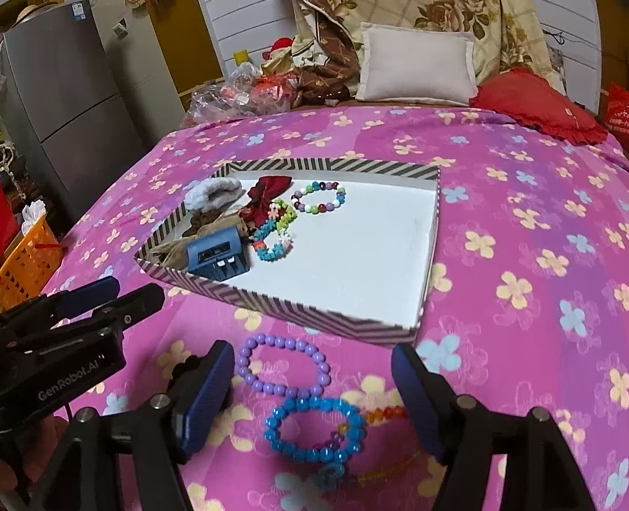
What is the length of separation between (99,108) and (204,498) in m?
1.583

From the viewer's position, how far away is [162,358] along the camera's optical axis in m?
0.228

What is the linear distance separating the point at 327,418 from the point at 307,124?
2.020 ft

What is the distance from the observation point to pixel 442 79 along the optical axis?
0.680 meters

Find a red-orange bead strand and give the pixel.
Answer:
(386,415)

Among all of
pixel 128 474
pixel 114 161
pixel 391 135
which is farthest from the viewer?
pixel 114 161

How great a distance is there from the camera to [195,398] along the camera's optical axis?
0.074 m

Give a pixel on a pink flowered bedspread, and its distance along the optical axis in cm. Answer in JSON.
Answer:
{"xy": [527, 244], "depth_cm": 23.7}

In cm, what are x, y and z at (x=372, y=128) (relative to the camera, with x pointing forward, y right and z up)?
(46.8, 10.7, 23.5)

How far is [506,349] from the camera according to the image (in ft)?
0.559

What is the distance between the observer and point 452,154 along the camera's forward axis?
15.49 inches

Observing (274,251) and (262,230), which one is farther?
(262,230)

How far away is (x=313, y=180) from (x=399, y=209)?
0.139 metres

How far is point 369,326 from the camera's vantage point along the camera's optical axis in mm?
182

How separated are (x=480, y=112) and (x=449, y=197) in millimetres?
345

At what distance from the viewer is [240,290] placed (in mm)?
220

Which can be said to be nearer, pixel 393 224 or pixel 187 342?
pixel 187 342

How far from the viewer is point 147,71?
1.172 metres

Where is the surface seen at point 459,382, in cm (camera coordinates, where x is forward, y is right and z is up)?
(16.4, 10.5, -8.9)
